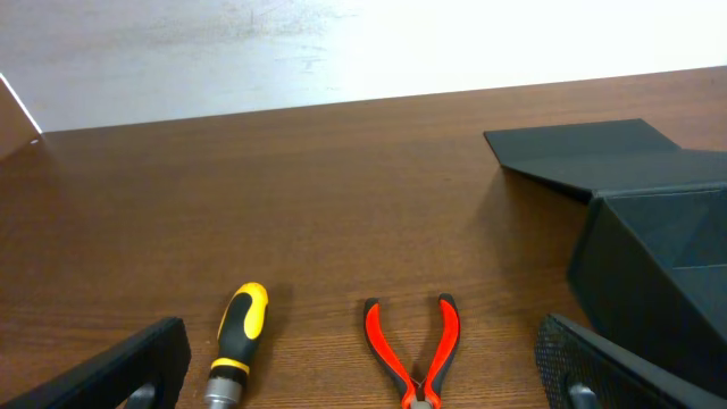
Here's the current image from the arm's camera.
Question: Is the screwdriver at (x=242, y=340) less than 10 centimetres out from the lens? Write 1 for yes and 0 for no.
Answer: 0

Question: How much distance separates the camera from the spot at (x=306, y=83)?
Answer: 58.9 centimetres.

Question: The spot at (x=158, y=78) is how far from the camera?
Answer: 57.6 centimetres.

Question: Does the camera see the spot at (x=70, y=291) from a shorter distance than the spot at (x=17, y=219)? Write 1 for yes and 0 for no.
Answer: 1

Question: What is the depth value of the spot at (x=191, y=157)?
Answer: 50.4 centimetres.

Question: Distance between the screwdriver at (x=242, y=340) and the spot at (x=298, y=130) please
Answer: 36.0 centimetres.

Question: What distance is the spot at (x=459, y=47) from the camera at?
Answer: 55.9 centimetres.

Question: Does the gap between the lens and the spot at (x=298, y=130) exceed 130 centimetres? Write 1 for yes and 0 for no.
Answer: 0

